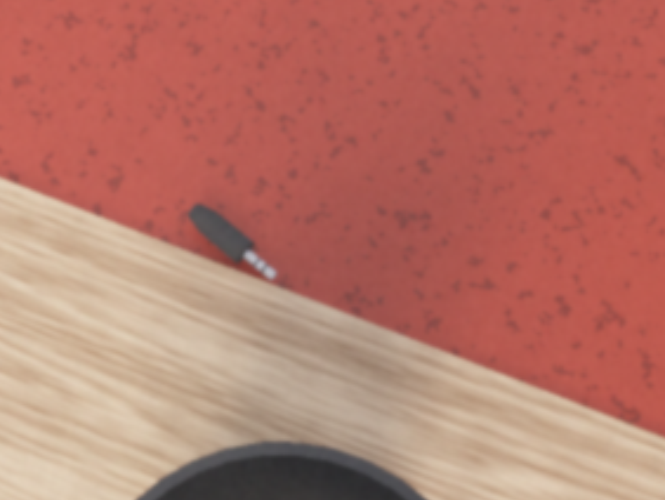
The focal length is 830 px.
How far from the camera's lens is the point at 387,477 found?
0.589 ft

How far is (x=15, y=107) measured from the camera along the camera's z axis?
321mm

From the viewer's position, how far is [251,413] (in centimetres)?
28.3

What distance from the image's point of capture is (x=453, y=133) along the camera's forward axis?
337 millimetres

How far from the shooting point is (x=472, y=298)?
312mm
